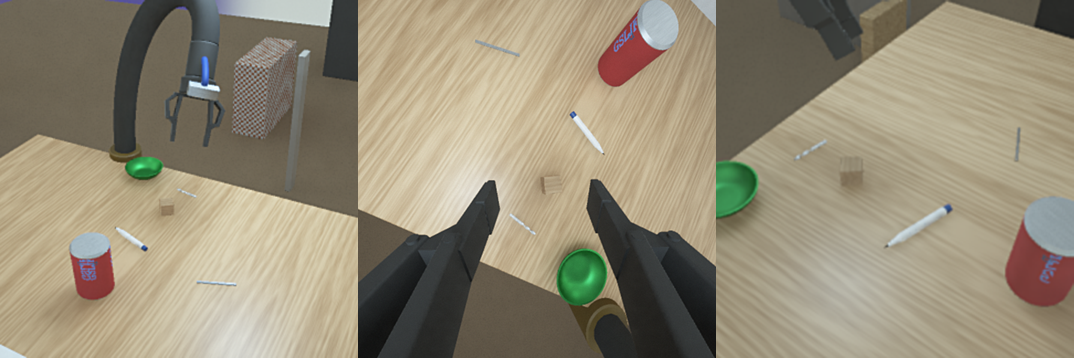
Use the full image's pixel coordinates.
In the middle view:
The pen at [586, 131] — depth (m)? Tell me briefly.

The camera is separated from the pen at [586, 131] by 0.303 meters.

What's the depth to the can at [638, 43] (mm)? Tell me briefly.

The distance from the camera to the can at [638, 43] is 222 millimeters.

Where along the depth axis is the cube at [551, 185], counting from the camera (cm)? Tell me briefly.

From the lens, the cube at [551, 185] is about 27.1 centimeters away.

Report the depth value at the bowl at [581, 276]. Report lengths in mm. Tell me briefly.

The bowl at [581, 276] lies at roughly 315 millimeters from the camera.

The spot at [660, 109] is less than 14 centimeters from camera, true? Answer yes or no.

No.

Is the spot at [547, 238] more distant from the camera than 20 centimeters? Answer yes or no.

Yes.

